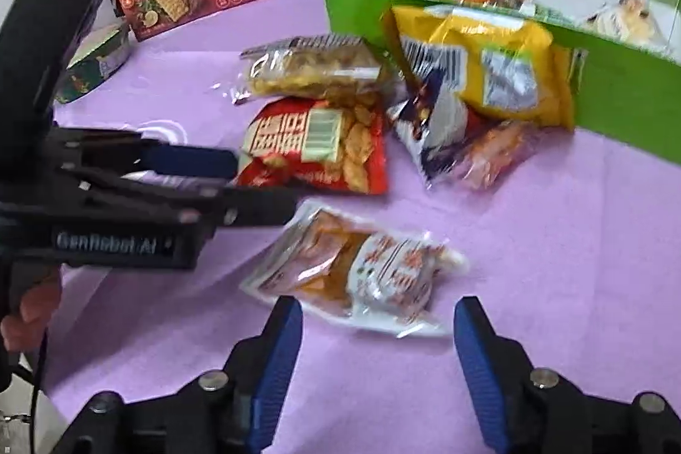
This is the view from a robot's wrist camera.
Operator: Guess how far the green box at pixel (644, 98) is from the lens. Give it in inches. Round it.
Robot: 7 in.
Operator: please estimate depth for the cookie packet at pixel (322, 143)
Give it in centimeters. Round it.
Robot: 19 cm.
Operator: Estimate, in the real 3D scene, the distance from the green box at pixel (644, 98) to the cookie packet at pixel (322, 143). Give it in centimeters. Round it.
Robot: 19 cm.
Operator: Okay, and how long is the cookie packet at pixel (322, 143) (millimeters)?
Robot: 77 mm.
